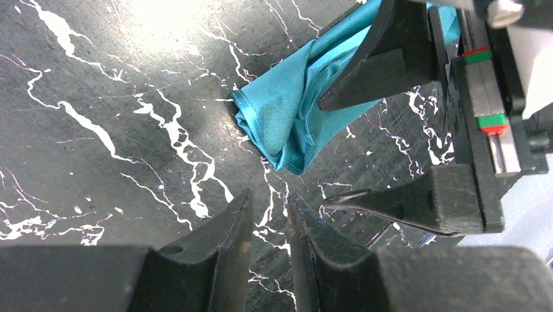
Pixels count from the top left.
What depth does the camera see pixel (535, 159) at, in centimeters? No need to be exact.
10 cm.
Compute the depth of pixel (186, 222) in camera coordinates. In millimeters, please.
256 mm.
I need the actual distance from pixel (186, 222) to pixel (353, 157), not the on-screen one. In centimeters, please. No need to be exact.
17 cm.
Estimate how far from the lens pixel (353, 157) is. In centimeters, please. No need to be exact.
30 cm.
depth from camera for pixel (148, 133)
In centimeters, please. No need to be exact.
22 cm.
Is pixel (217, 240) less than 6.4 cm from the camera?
No.
